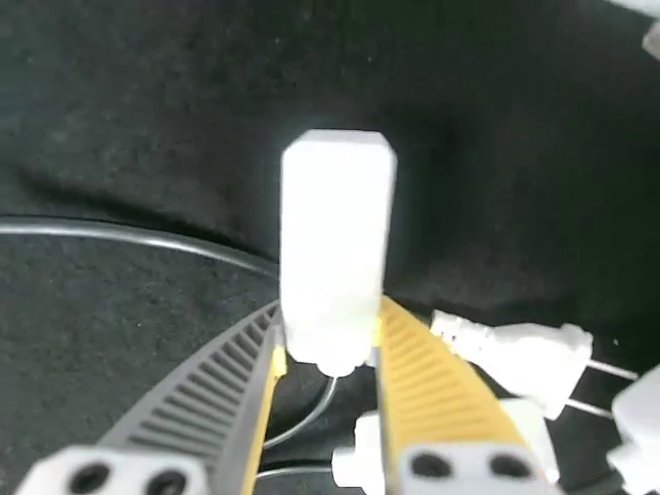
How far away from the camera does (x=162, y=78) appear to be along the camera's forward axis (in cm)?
11.5

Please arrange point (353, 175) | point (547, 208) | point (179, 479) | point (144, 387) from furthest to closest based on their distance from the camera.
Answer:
1. point (144, 387)
2. point (547, 208)
3. point (353, 175)
4. point (179, 479)

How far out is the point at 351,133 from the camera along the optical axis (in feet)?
0.341

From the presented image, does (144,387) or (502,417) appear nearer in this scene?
(502,417)

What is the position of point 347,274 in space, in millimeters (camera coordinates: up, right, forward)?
(-7, 6, 106)

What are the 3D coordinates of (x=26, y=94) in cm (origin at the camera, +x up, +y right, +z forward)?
(3.8, -7.5, 12.0)

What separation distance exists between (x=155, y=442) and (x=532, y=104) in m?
0.106

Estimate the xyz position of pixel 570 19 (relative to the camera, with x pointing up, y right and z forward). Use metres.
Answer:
(0.049, 0.055, 0.103)

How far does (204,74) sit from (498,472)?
10.3 cm

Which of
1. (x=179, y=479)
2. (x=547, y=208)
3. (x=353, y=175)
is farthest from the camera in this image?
(x=547, y=208)

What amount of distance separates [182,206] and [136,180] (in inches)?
0.53

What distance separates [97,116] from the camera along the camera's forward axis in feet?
0.394

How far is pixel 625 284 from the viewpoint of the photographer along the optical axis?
0.122 metres

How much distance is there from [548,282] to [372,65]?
2.82 inches

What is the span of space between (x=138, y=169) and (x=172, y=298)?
3.8 cm

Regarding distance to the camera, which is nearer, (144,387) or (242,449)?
(242,449)

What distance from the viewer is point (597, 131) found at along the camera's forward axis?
11.0 centimetres

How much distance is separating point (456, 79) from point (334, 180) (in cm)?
4.0

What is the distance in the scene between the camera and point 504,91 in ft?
0.357

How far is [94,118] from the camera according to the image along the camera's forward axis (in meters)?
0.120

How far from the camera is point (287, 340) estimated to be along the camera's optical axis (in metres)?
0.116

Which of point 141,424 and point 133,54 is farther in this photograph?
point 133,54

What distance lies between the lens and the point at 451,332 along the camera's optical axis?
4.90 inches
